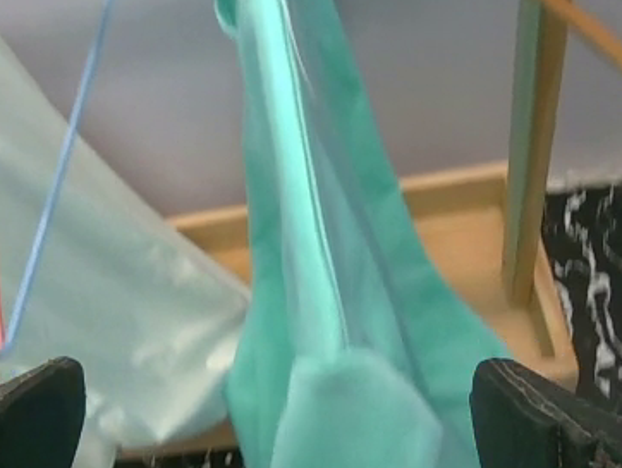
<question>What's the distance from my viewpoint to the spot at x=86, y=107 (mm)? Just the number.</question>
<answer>659</answer>
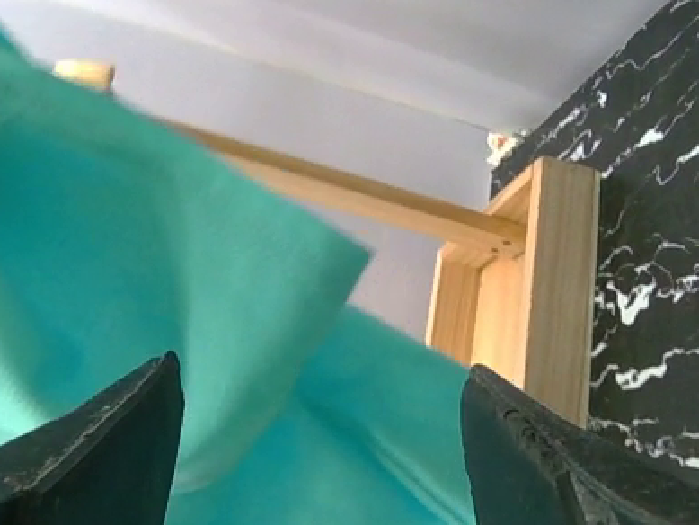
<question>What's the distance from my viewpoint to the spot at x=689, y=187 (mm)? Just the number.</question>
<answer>459</answer>
